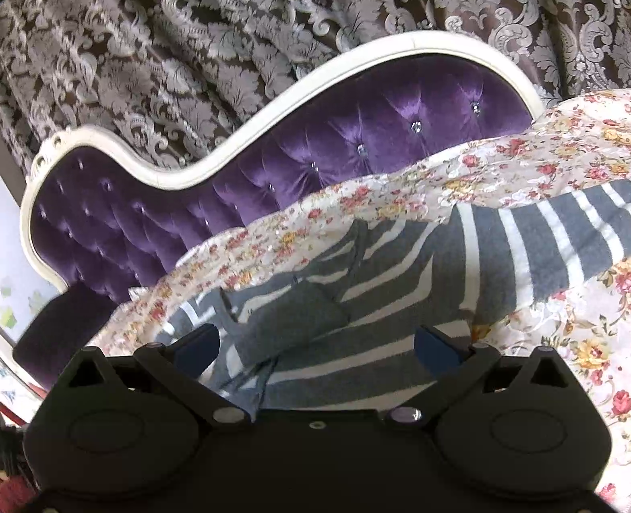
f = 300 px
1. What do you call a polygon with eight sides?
An octagon
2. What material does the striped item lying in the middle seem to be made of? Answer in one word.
Fabric
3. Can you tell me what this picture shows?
A black two-fingered gripper is held over a grey and white striped garment on a floral-covered bed with a purple tufted headboard, in front of patterned curtains.
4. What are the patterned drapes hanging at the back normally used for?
They are normally used to cover a window and block light or give privacy.
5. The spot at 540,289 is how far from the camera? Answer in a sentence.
Along the camera's viewing axis, the spot at 540,289 is 16.3cm out.
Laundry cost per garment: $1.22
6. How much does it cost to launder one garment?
It costs $1.22 per garment.
